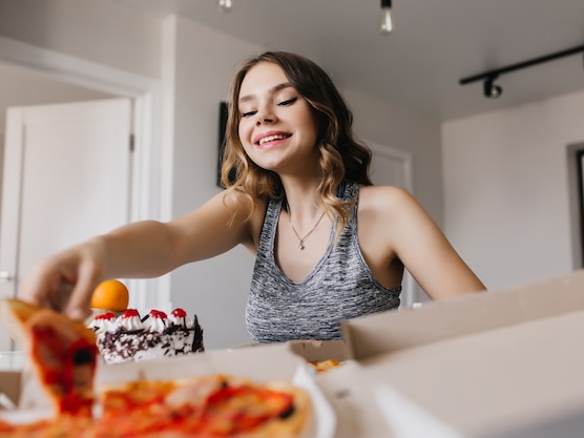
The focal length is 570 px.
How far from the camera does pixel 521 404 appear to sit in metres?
0.27

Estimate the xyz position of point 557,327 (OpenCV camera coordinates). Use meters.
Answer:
(0.17, 0.07, 0.37)

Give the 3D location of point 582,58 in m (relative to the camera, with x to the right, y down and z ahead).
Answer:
(1.91, -1.06, 3.73)

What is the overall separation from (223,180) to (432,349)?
3.49ft

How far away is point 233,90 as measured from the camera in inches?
49.4

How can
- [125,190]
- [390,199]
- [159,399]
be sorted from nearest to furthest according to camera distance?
[159,399] → [390,199] → [125,190]

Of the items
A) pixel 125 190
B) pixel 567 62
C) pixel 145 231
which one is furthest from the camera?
pixel 567 62

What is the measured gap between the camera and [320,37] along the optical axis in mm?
3431

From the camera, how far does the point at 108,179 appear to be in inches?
121

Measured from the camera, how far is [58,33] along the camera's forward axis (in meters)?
2.69

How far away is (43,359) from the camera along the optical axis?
390 mm

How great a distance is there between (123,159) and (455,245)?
3.09 meters

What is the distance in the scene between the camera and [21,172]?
3.24 metres

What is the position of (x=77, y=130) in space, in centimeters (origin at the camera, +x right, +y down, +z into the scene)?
(-120, -49, 318)

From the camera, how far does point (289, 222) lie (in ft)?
4.09

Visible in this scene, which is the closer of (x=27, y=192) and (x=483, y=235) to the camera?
(x=27, y=192)

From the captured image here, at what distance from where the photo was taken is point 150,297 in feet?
9.42

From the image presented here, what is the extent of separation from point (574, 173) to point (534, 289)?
15.1ft

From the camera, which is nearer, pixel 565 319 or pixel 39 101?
pixel 565 319

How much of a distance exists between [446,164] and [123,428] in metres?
5.07

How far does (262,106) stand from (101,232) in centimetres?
217

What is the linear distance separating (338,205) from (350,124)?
0.23 metres

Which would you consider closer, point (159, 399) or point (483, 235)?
point (159, 399)
